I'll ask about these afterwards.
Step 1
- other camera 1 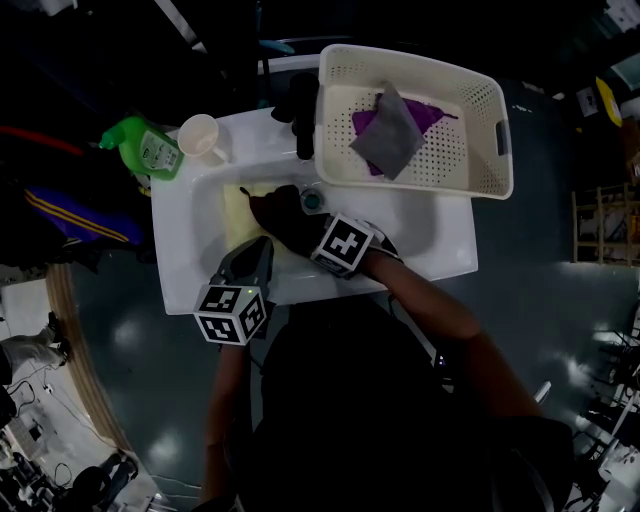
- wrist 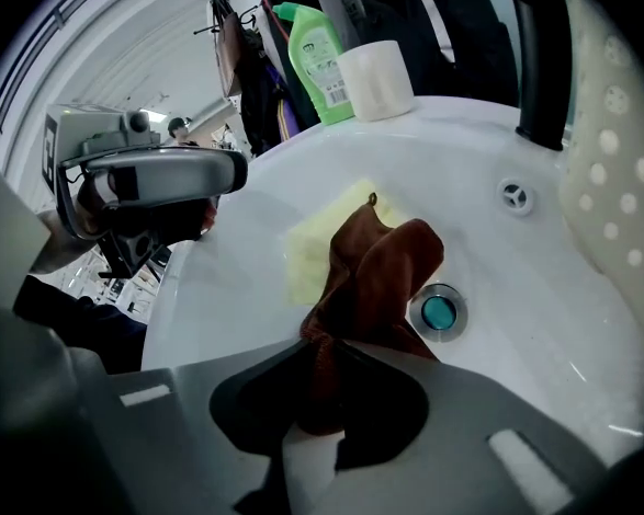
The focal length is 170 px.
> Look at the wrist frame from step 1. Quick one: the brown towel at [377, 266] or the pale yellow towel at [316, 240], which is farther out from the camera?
pale yellow towel
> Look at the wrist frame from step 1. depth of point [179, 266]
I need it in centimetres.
14.8
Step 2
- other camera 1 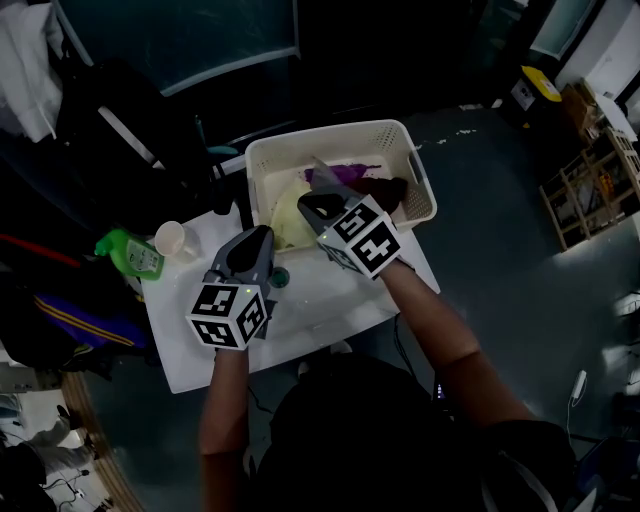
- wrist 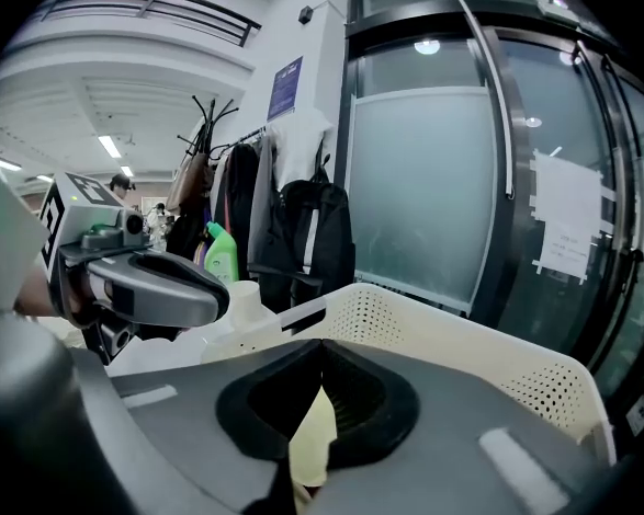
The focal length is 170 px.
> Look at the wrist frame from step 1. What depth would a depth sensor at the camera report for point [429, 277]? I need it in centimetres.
14.7
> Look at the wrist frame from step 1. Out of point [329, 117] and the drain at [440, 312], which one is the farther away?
point [329, 117]
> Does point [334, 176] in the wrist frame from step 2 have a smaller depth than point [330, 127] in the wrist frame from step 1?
no
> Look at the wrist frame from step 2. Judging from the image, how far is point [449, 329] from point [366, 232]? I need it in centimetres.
91.5
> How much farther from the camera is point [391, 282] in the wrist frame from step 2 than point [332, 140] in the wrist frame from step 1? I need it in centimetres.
76.7
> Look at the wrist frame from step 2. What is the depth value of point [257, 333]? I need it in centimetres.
16.3
